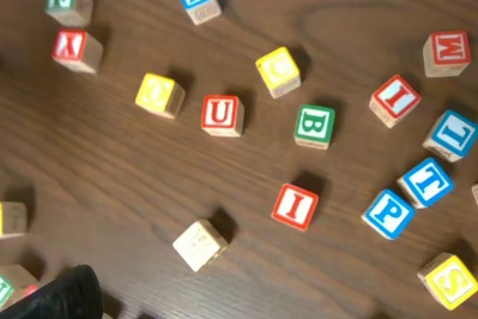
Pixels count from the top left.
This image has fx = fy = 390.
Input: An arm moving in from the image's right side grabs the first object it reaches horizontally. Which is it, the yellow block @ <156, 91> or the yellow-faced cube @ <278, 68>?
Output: the yellow-faced cube
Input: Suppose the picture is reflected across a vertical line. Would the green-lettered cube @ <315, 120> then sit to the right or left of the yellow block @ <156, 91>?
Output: left
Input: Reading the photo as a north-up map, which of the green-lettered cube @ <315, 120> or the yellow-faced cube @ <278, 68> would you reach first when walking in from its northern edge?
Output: the yellow-faced cube
